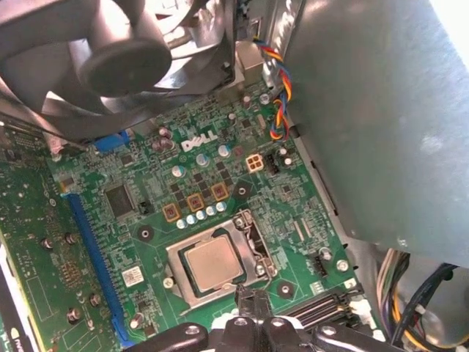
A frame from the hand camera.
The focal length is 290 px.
**Question:** If the cpu at x=212, y=262 were in the middle of the frame, which direction, left or right, would the camera turn to put the fan at x=116, y=59 there instead?
**Answer:** Left.

**Question:** Which direction word would guide someone correctly about where the cpu at x=212, y=262 is relative to the fan at x=116, y=59, right or left?
**Answer:** Right.

